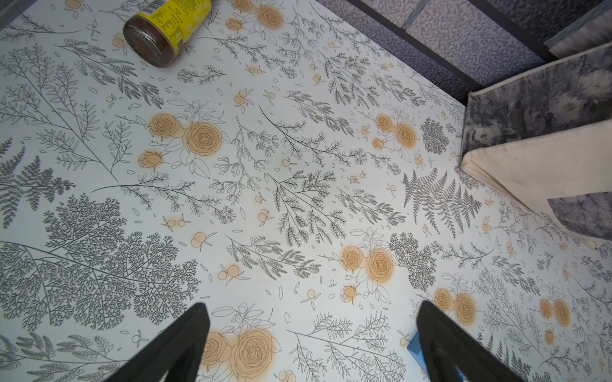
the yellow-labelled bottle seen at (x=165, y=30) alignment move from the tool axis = Left 14.6cm / up 12.5cm
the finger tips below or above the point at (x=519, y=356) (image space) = Above
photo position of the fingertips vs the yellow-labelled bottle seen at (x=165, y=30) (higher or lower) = Lower
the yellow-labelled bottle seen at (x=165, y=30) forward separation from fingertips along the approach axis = 20.1cm
